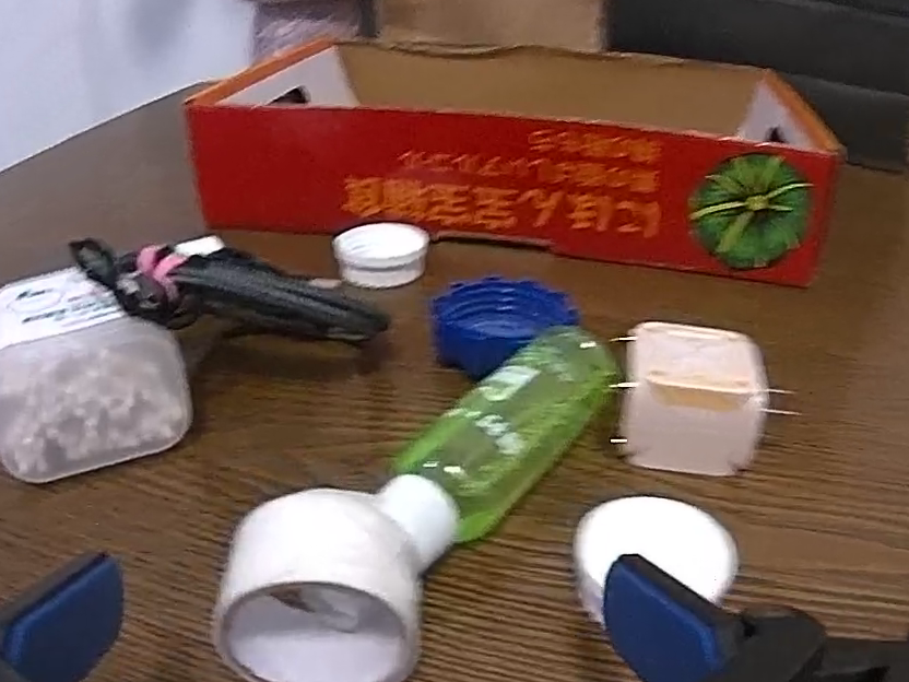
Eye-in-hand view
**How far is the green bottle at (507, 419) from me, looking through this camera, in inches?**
Its depth is about 8.8 in.

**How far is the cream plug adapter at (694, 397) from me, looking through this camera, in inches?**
Its depth is about 8.9 in.

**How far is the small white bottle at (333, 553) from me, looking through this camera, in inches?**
Its depth is about 6.3 in.

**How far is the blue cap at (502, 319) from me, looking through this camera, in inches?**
Its depth is about 11.9 in.

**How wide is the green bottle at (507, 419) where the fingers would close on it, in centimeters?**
Something like 3.3 cm.

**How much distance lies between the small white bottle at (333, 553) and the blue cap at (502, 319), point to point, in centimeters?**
Around 16.2 cm, point to point.

